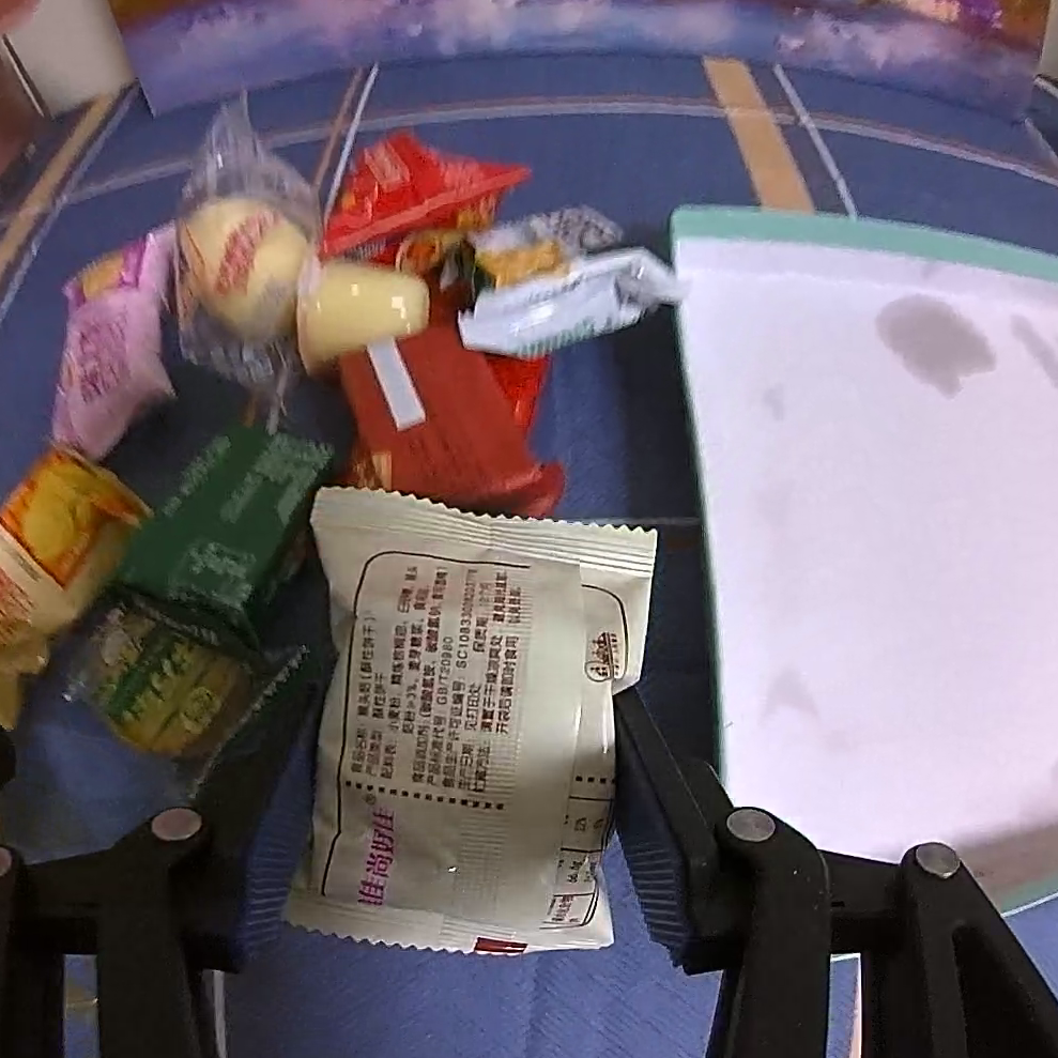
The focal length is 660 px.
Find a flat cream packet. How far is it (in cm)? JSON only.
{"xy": [476, 714], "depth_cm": 9.8}
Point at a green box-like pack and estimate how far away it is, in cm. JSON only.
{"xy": [230, 532], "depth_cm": 17.1}
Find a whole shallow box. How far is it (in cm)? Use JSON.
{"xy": [968, 521], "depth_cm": 17.0}
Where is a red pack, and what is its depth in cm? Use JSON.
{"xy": [433, 425], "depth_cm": 17.2}
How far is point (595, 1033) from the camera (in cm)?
13.7
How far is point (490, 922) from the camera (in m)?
0.09
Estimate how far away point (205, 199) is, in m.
0.19
